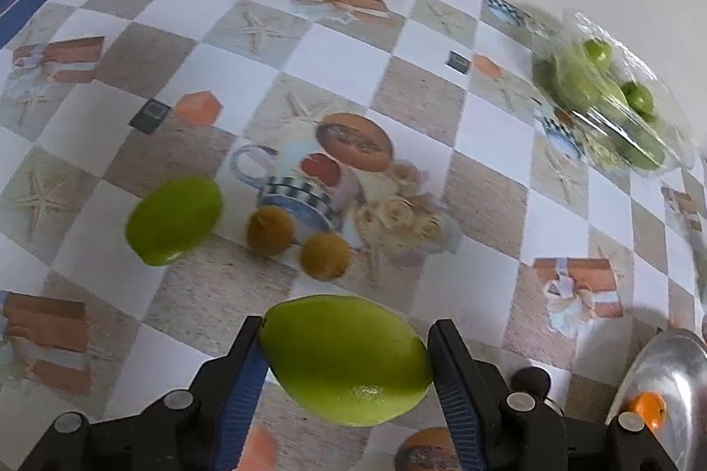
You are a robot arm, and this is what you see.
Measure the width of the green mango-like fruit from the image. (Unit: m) About 0.041 meters across.
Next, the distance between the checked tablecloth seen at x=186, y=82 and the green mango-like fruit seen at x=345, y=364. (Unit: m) About 0.220 meters, straight-line.
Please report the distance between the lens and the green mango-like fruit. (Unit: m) The camera is 0.093 meters from the green mango-like fruit.
